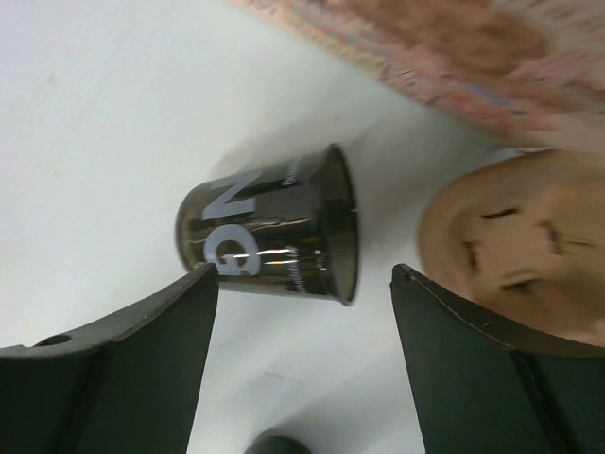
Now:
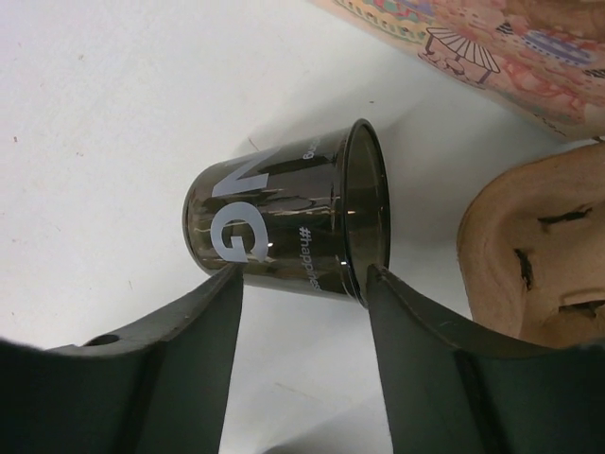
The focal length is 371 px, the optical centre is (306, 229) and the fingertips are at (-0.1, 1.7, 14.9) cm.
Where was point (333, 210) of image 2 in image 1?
[316, 227]
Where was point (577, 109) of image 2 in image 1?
[505, 128]
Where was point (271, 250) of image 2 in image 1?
[262, 265]
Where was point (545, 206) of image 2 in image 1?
[485, 207]
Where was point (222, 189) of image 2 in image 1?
[213, 212]
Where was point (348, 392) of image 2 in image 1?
[333, 375]
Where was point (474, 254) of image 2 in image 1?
[430, 252]
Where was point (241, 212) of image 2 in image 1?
[233, 233]
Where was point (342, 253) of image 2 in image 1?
[325, 262]
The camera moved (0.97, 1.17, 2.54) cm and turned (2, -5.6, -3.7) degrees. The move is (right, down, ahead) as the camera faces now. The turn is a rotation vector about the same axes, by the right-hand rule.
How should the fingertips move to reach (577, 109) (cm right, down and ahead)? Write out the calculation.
In image 1: (505, 128)
Lens distortion: small
Without the rotation = (505, 128) rotated by (-2, 5.6, 3.7) degrees = (559, 151)
Parallax in y = 151 - 109 = 42 px
Pixels from centre = 151 - 229 = -78 px
Depth = (focal length × move down - pixels from centre × move ahead) / parallax = (371 × 1.17 - (-78) × 2.54) / 42 = (434.07 - (-198.12)) / 42 = 632.19 / 42 = 15.1 cm
Right of the camera ≈ 11.2 cm
Down from the camera ≈ -4.9 cm
From the fingertips = (right, down, depth) - fingertips = (11.2, -4.9, 15.1) - (-0.1, 1.7, 14.9) = (11.3, -6.6, 0.2) cm
Between the fingers? no
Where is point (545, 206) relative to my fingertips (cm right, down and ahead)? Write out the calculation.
In image 1: (485, 207)
Lens distortion: small
Without the rotation = (485, 207) rotated by (-2, 5.6, 3.7) degrees = (533, 233)
Parallax in y = 233 - 206 = 27 px
Pixels from centre = 233 - 229 = 4 px
Depth = (focal length × move down - pixels from centre × move ahead) / parallax = (371 × 1.17 - 4 × 2.54) / 27 = (434.07 - 10.16) / 27 = 423.91 / 27 = 15.7 cm
Right of the camera ≈ 10.3 cm
Down from the camera ≈ -1.0 cm
From the fingertips = (right, down, depth) - fingertips = (10.3, -1.0, 15.7) - (-0.1, 1.7, 14.9) = (10.4, -2.7, 0.8) cm
Between the fingers? no
